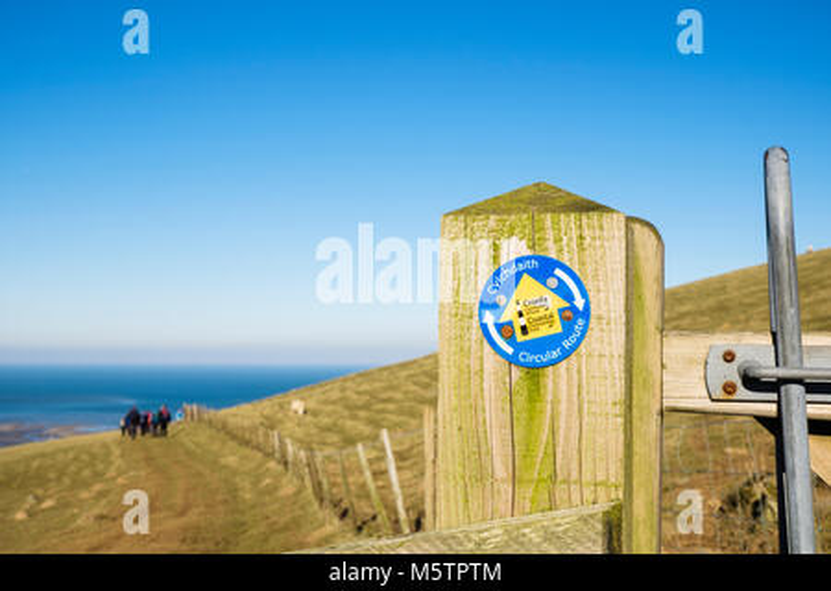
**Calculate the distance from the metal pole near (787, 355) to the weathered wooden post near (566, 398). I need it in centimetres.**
14.7 centimetres

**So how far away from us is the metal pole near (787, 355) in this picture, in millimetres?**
544 millimetres

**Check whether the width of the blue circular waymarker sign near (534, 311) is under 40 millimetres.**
no

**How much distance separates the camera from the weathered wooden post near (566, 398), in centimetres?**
58.3 centimetres

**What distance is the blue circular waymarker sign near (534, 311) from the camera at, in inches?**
23.0 inches

